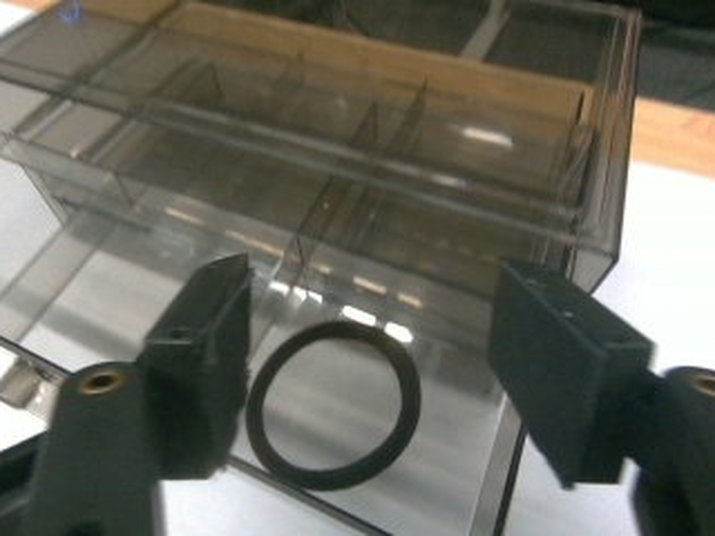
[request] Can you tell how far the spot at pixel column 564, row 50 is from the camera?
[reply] Around 0.206 m.
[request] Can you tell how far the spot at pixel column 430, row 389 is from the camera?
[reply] Around 0.213 m.
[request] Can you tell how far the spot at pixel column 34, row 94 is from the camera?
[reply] Around 0.185 m.
